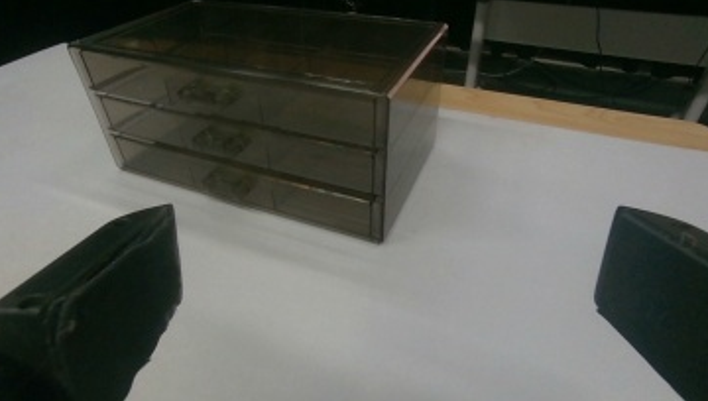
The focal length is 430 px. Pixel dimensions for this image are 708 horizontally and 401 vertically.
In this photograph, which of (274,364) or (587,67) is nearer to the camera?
(274,364)

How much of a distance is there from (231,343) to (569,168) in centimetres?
28.0

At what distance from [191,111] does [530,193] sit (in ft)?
0.800

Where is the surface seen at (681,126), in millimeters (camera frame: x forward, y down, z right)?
(423, -72, 320)

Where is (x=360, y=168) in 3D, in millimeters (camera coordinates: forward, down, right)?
(249, -19, 4)

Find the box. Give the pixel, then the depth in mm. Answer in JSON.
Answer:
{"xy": [258, 111], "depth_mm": 254}

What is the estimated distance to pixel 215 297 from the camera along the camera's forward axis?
24.8 centimetres

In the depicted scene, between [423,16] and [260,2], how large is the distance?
628 millimetres

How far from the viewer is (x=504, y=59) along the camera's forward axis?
203.4 cm

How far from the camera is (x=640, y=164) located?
0.341 meters

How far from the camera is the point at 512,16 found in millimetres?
1573

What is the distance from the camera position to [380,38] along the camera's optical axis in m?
0.321

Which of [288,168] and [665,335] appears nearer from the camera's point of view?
[665,335]

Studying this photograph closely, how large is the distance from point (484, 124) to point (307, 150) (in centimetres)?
20.6

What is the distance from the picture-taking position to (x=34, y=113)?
43.4cm

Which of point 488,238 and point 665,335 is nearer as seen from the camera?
point 665,335

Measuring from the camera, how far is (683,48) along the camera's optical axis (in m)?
1.399

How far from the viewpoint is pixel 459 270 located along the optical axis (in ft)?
0.854
